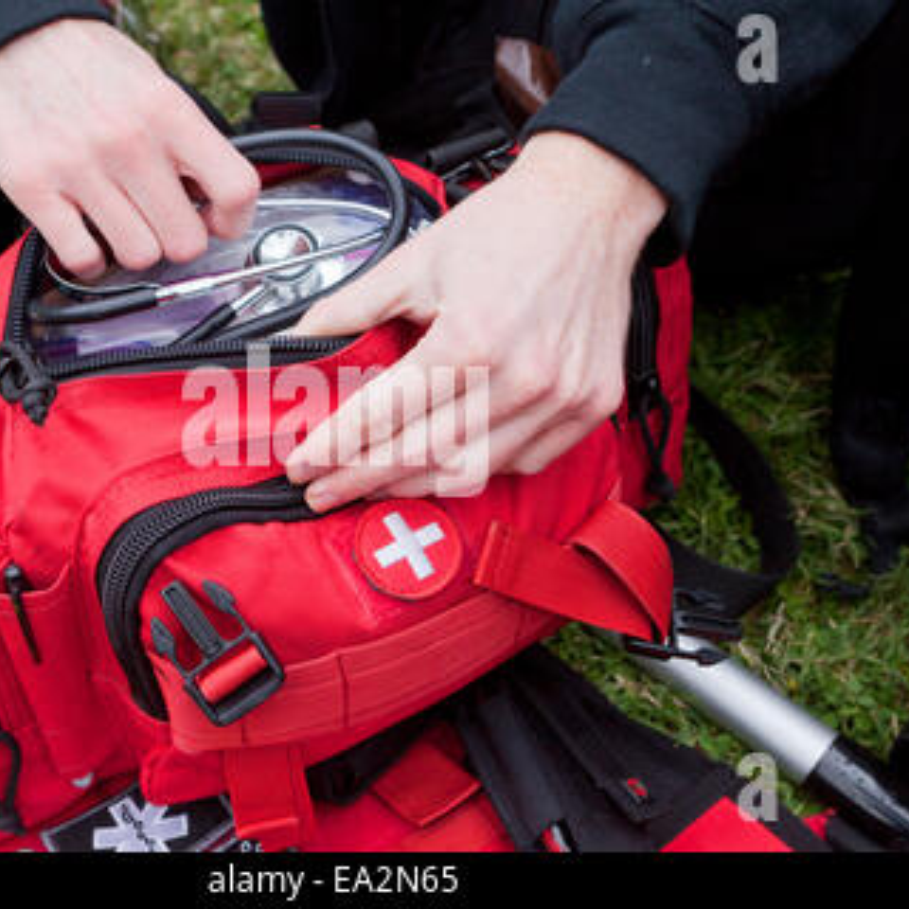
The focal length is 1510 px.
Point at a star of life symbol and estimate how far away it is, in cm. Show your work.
Pixel: (137, 828)
Opposite edges: (92, 833), (186, 825)
Apparent size = sqrt((186 - 92)^2 + (833 - 825)^2) = 94 px
Physical size: about 4.4 cm
Distance = focal length * physical size / apparent size = 1510 * 4.4 / 94 = 70.7 cm
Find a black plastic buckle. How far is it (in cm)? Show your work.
Pixel: (214, 651)
Opposite edges: (169, 586), (254, 708)
Apparent size = sqrt((254 - 169)^2 + (708 - 586)^2) = 149 px
Physical size: about 5.6 cm
Distance = focal length * physical size / apparent size = 1510 * 5.6 / 149 = 56.8 cm
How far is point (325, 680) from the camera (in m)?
0.60
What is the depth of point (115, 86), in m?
0.58
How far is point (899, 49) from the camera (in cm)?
64.2
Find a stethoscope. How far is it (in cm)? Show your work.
Pixel: (268, 248)
Opposite edges: (35, 319), (399, 180)
Apparent size = sqrt((399 - 35)^2 + (319 - 180)^2) = 390 px
Physical size: about 16.4 cm
Distance = focal length * physical size / apparent size = 1510 * 16.4 / 390 = 63.5 cm
